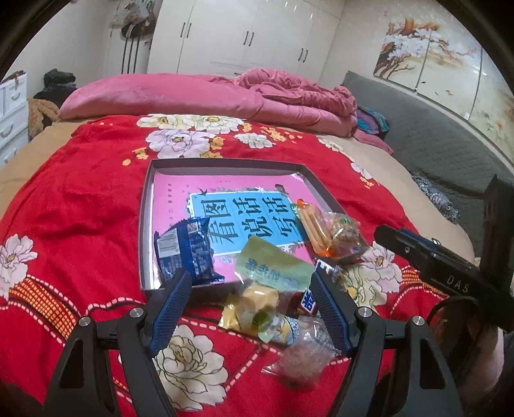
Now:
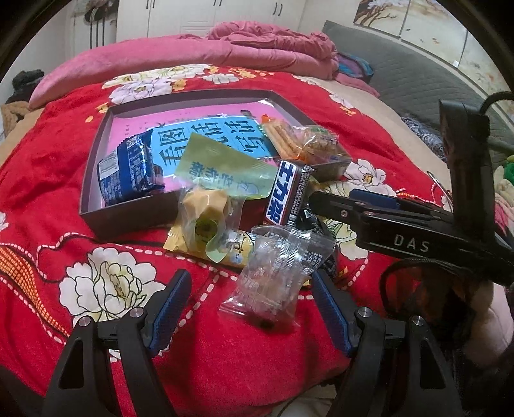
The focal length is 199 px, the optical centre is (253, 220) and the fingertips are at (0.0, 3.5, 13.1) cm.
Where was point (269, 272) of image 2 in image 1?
[309, 354]
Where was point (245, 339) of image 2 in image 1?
[279, 394]
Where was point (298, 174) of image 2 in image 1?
[330, 273]
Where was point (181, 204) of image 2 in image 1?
[241, 297]
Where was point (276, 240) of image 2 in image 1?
[317, 333]
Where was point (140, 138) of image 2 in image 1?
[201, 225]
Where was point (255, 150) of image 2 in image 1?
[290, 234]
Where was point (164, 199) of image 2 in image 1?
[222, 287]
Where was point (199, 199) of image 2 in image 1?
[258, 298]
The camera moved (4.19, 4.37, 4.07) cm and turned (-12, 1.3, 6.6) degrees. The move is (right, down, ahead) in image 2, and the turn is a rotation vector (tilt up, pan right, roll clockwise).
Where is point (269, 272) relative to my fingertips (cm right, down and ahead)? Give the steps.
In image 1: (309, 354)
Lens distortion: too large to triangulate
Depth ≈ 11.5 cm
Right of the camera = (x - centre x) * depth / focal length = (269 - 253) * 11.5 / 199 = 0.9 cm
Down from the camera = (y - centre y) * depth / focal length = (272 - 220) * 11.5 / 199 = 3.0 cm
Offset = (right, down, depth) - fingertips = (0.9, 3.0, 11.5) - (0.0, 3.5, 13.1) = (0.9, -0.5, -1.6) cm
Would closing now pinch that exact spot? yes
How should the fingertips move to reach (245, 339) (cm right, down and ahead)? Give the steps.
In image 1: (279, 394)
Lens distortion: too large to triangulate
Depth ≈ 11.9 cm
Right of the camera ≈ -0.5 cm
Down from the camera ≈ 8.2 cm
Offset = (right, down, depth) - fingertips = (-0.5, 8.2, 11.9) - (0.0, 3.5, 13.1) = (-0.5, 4.7, -1.2) cm
Would closing now pinch that exact spot? no
